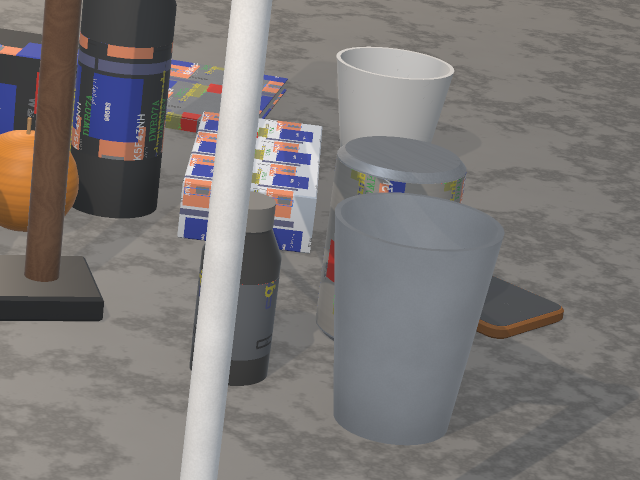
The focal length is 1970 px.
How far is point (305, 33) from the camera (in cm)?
182.2
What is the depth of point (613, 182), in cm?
149.5
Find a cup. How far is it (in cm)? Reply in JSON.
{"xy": [406, 310], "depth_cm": 97.8}
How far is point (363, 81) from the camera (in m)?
1.40
